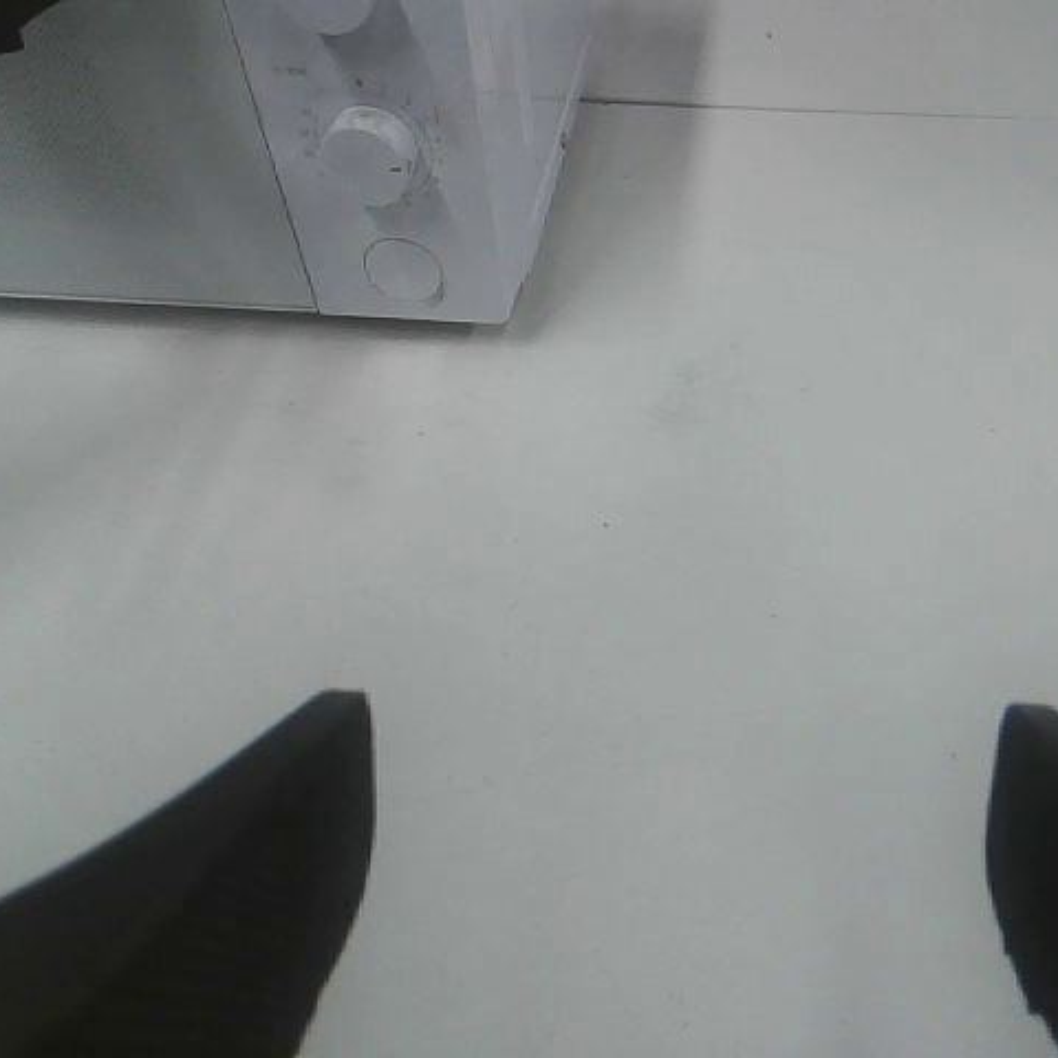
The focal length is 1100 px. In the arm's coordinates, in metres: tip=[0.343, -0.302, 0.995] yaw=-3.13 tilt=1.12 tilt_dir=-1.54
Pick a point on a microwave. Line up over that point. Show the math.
Microwave: at (305, 155)
Where the gripper would land: below the picture
Gap right in the picture ≈ -0.160 m
Gap up in the picture ≈ 0.359 m
Picture right, in the arm's axes = (cos(yaw), sin(yaw)) = (cos(-3.13), sin(-3.13)) = (-1.000, -0.012)
Picture up, in the arm's axes = (-sin(yaw), cos(yaw)) = (0.012, -1.000)
Move = gap right × picture right + gap up × picture up = -0.160 × (-1.000, -0.012) + 0.359 × (0.012, -1.000) = (0.164, -0.357) m
Goal = tip + move = (0.343, -0.302) + (0.164, -0.357) = (0.507, -0.659) m
Distance to move = √(0.164² + (-0.357)²) = 0.393 m
Already lined up (within 0.02 m)? 0.393 ≥ 0.02, so no
